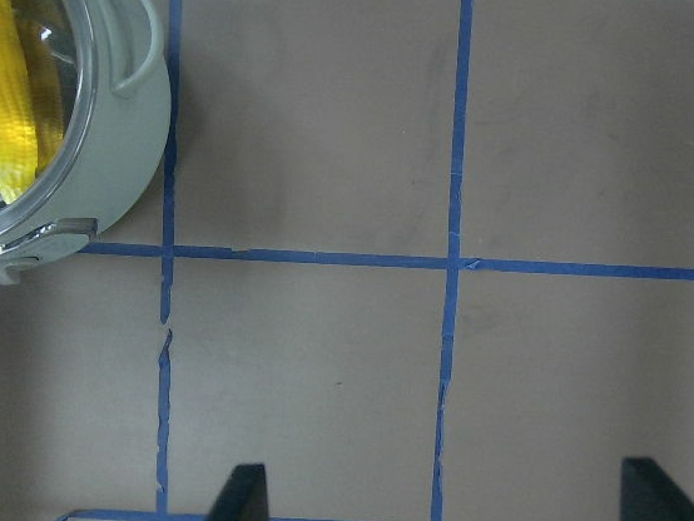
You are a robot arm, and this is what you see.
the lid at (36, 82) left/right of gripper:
left
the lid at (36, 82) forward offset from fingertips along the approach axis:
28.8 centimeters
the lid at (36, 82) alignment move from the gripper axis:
28.4 centimeters left, 16.5 centimeters up
